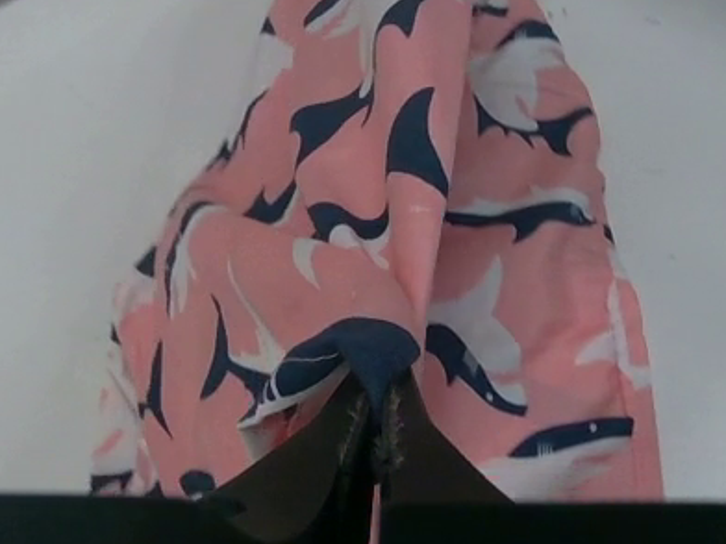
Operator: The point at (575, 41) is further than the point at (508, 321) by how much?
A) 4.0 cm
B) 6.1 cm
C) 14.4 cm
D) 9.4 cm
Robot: C)
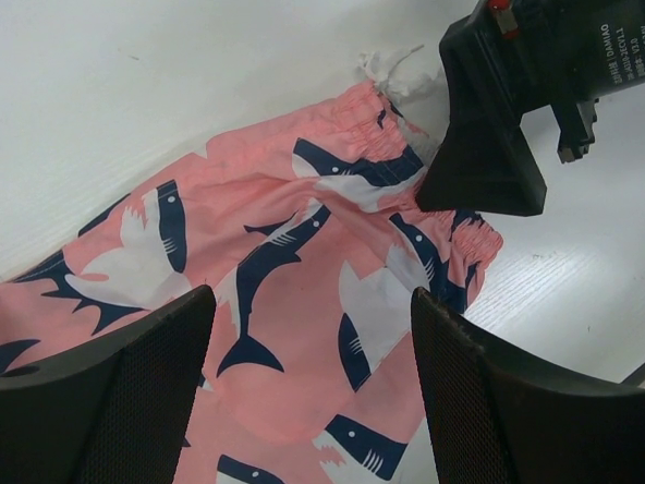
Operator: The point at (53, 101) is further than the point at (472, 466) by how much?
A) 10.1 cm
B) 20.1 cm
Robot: B)
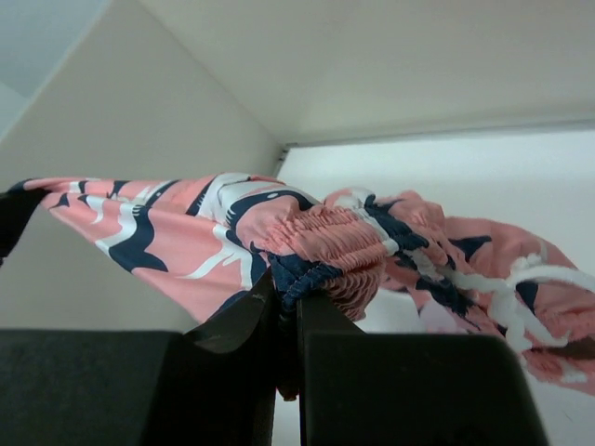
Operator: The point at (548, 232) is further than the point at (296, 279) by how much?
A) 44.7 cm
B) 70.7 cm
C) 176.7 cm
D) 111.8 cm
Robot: A)
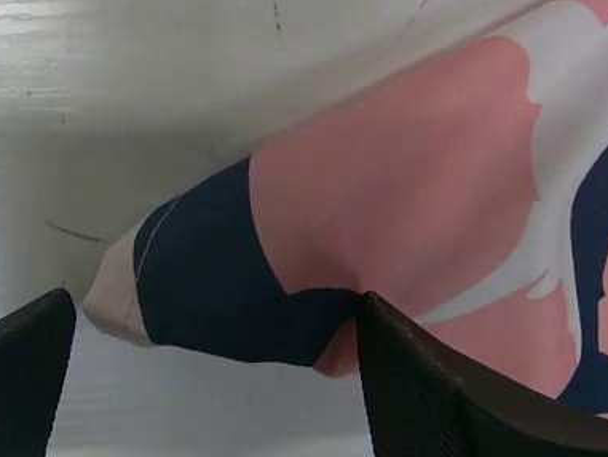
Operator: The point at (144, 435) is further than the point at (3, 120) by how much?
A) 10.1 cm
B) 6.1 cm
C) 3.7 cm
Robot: C)
